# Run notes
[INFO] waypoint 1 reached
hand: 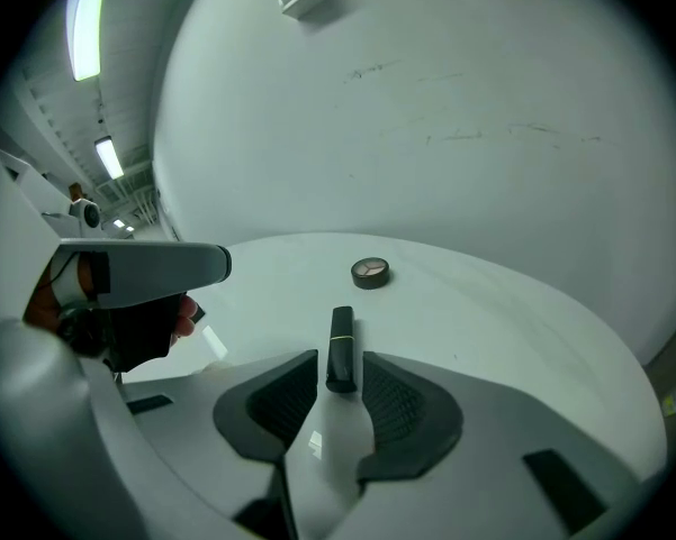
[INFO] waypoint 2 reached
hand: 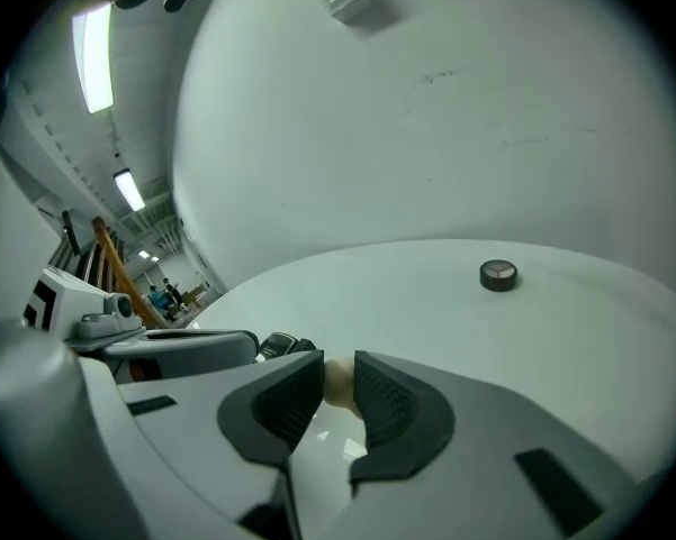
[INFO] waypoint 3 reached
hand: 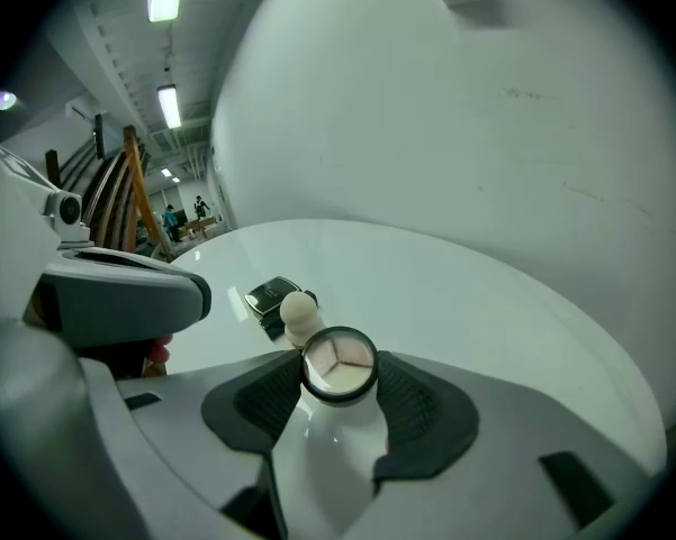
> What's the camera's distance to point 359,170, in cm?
46.6 cm
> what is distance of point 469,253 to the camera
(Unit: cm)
29.5 cm
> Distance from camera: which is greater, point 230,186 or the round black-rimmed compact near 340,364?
point 230,186
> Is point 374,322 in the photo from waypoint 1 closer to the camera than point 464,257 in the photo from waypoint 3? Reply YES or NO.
YES
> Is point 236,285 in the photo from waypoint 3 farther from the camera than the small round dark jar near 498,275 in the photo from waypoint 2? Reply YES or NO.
YES
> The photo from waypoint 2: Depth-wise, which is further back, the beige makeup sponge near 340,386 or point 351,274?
point 351,274
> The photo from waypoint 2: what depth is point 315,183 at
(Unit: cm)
47.4 cm
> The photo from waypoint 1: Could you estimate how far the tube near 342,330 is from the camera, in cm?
13.0 cm
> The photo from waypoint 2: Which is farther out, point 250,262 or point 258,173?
point 250,262
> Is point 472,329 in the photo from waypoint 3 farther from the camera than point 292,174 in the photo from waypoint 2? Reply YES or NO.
NO
